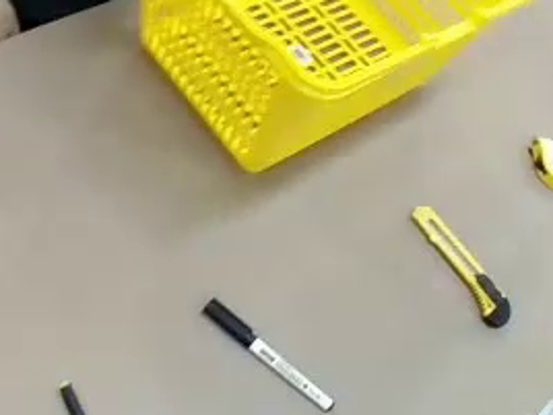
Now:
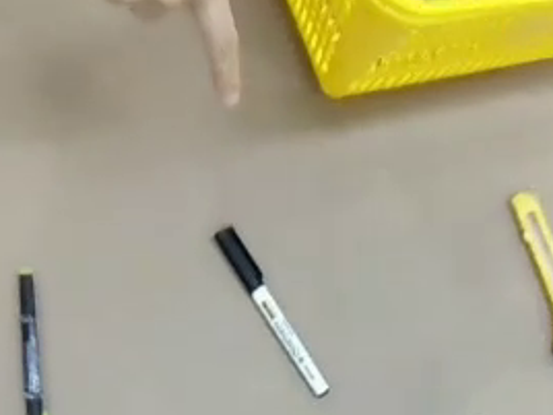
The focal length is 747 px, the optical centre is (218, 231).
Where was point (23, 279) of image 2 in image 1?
[64, 391]
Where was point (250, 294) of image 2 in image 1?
[248, 347]
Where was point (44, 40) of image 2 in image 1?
[3, 186]
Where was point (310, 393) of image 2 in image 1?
[319, 410]
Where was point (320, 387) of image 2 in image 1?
[326, 403]
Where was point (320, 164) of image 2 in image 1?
[260, 229]
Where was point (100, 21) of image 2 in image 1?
[45, 159]
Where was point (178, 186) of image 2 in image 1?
[157, 280]
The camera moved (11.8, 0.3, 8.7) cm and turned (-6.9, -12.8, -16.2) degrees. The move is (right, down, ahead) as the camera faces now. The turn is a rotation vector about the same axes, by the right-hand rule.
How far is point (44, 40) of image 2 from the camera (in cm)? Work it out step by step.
Same point in image 1: (3, 186)
Lens distortion: too large to triangulate
Depth ≈ 55.3 cm
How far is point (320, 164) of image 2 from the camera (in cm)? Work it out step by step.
Same point in image 1: (260, 229)
Lens distortion: small
Without the rotation = (260, 229) rotated by (6.9, 12.8, 16.2) degrees = (443, 174)
Parallax in x = 443 - 320 = 123 px
Pixels from centre = 443 - 218 = 225 px
Depth = (focal length * move right - pixels from centre * move ahead) / parallax = (747 * 11.8 - 225 * 8.7) / 123 = (8814.6 - 1957.5) / 123 = 6857.1 / 123 = 55.7 cm
